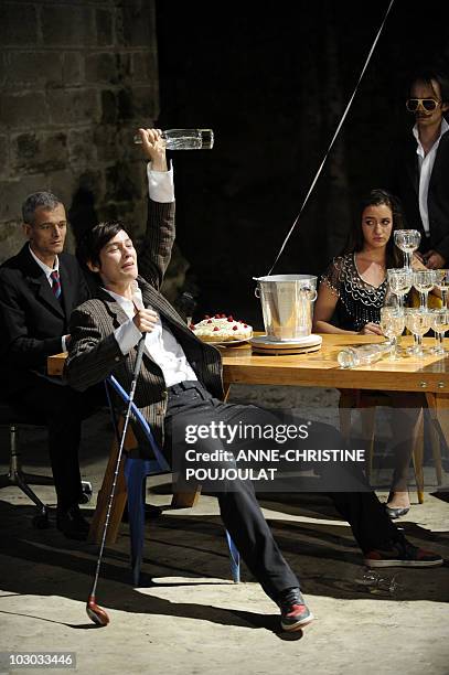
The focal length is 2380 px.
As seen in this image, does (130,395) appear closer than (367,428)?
Yes

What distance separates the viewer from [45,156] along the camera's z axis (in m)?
12.3

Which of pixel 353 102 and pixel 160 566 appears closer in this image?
pixel 160 566

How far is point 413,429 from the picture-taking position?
880cm

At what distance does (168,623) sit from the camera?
7185 mm

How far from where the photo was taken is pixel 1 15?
38.3 ft

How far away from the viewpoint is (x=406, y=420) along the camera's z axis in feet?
28.7

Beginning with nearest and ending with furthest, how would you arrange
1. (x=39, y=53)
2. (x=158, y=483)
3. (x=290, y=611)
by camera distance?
(x=290, y=611) → (x=158, y=483) → (x=39, y=53)

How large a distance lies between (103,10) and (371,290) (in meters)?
4.65

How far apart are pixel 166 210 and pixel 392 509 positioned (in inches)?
54.8

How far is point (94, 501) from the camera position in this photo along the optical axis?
9281mm

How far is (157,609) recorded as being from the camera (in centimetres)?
740

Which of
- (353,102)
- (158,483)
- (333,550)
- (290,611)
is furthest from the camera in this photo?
(353,102)

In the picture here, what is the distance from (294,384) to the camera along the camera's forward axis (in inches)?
305

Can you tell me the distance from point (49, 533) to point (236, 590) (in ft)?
4.20

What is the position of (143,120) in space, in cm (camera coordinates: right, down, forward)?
(-48, -128, 1408)

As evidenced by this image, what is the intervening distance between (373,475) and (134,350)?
2.02m

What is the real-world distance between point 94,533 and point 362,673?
220 cm

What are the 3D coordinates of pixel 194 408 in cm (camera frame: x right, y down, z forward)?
(-10, 23, 783)

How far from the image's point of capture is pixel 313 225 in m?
15.9

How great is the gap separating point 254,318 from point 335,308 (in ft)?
19.7

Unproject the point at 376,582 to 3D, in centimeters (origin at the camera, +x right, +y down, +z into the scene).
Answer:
(49, 79, 765)
